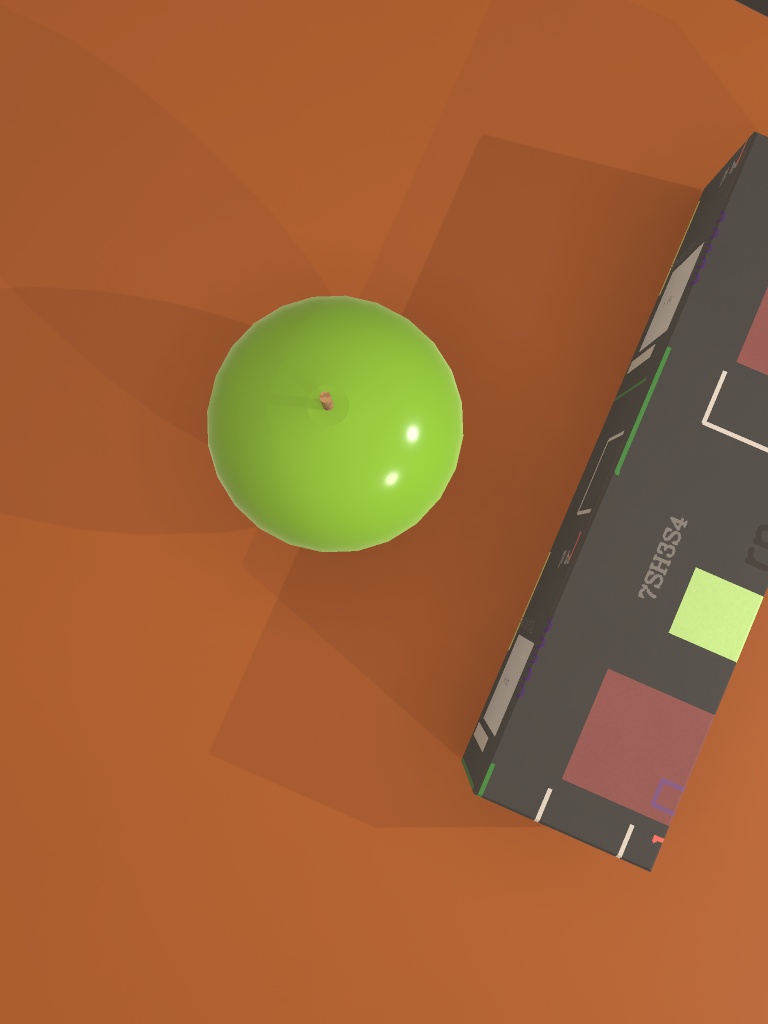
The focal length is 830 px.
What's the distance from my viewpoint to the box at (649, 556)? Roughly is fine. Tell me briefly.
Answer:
Approximately 21 centimetres.
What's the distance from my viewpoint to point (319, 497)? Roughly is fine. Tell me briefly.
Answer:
Approximately 19 centimetres.
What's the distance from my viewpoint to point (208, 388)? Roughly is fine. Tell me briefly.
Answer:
Approximately 25 centimetres.
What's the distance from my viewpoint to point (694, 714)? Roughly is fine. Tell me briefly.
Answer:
Approximately 21 centimetres.
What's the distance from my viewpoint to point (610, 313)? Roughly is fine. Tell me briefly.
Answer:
Approximately 25 centimetres.
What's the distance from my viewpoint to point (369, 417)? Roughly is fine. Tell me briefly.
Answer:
Approximately 19 centimetres.
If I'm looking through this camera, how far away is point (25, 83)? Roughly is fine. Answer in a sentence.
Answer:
I'd estimate 26 centimetres.
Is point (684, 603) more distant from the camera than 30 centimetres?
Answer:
no
